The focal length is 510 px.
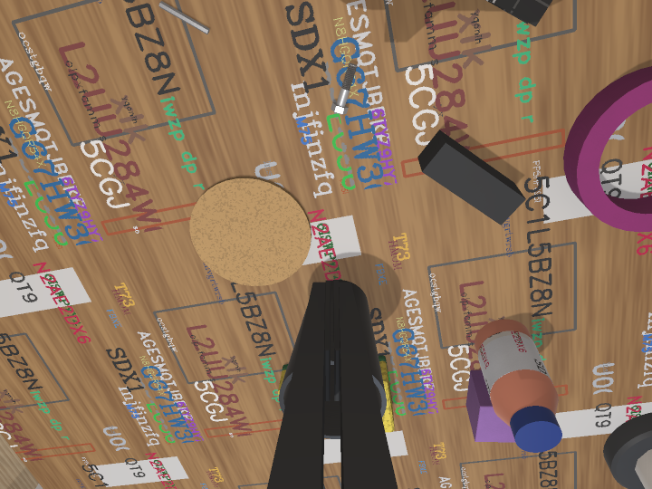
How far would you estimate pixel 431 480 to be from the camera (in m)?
0.51

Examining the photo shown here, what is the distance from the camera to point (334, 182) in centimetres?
35.7

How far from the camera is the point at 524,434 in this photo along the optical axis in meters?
0.33

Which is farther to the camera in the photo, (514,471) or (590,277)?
(514,471)

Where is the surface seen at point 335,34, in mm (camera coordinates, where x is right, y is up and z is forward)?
(6, 129, 310)

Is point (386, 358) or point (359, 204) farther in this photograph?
point (386, 358)

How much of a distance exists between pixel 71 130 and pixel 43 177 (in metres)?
0.05

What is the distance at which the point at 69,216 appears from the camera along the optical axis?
383mm

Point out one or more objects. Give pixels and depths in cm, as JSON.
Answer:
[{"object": "coaster", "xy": [250, 231], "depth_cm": 37.5}, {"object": "bolt", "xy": [344, 91], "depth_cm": 31.8}, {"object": "bottle", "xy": [519, 384], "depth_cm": 34.7}, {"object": "cube", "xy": [484, 413], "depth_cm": 40.1}, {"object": "block", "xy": [470, 177], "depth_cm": 32.0}]

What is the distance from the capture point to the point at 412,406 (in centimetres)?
45.8

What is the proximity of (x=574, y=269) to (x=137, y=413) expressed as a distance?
0.41 m

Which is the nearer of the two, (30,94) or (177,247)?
(30,94)

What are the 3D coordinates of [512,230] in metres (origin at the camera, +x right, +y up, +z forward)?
(0.135, 0.010, 0.367)

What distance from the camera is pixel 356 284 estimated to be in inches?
15.66

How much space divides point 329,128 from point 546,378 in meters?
0.23

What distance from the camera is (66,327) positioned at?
1.432ft

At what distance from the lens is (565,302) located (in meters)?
0.39

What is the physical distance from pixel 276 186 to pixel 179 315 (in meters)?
0.15
